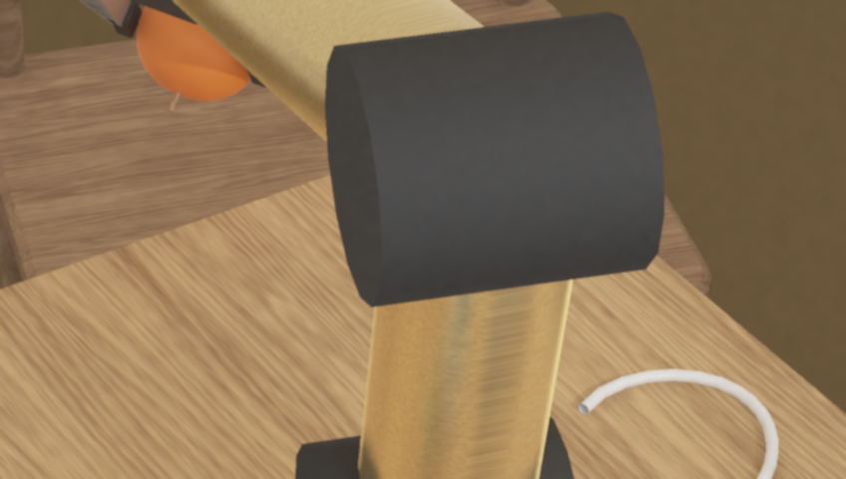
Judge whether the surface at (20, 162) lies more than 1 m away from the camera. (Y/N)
Y.
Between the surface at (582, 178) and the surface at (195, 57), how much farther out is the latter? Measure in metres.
0.62
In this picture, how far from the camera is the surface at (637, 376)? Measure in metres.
1.67
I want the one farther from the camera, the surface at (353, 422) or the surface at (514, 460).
surface at (353, 422)
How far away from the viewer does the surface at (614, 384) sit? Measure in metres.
1.66
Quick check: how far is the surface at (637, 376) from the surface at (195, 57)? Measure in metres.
0.26
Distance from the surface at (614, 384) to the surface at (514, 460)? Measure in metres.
0.44
